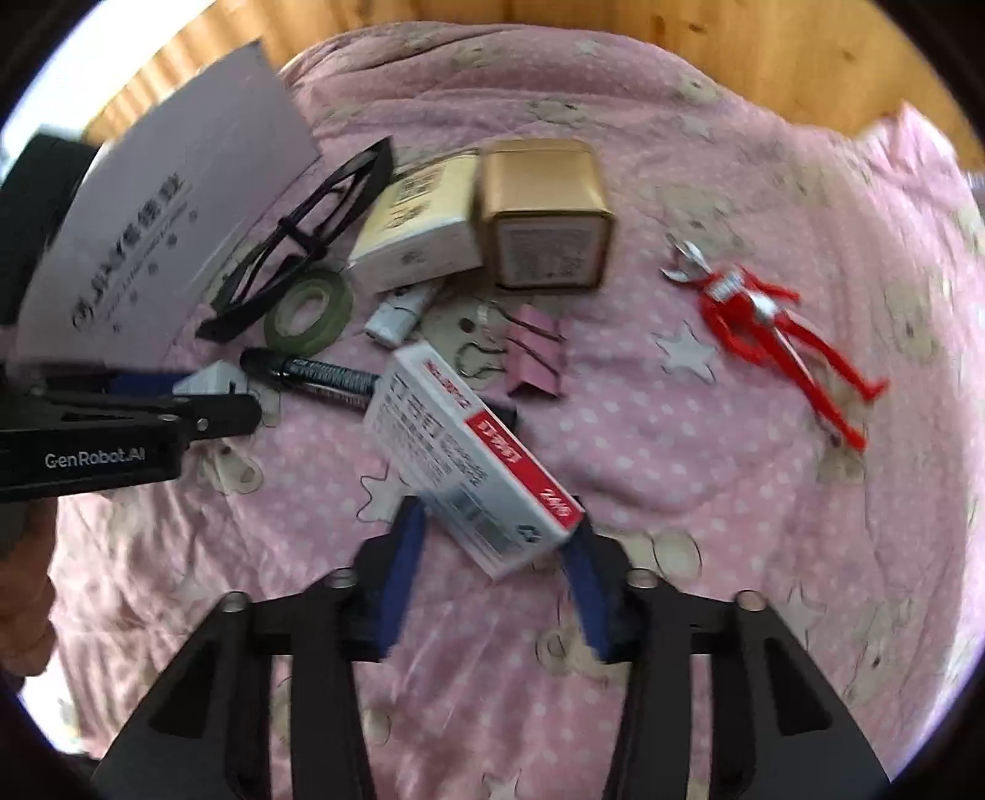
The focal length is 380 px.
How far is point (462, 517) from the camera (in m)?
0.100
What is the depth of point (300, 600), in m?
0.069
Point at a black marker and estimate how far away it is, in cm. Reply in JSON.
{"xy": [319, 379], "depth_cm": 12.8}
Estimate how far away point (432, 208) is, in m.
0.106
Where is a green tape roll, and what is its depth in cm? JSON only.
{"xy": [319, 284], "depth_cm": 14.7}
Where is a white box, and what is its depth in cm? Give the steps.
Pixel: (490, 493)
Endpoints: (382, 378), (544, 551)
Span in pixels = √((544 − 382)² + (551 − 378)²) = 237 px
True span ≈ 6.3 cm
Depth = focal length × true span ÷ span in pixels = 380 × 6.3 ÷ 237 = 10.1 cm
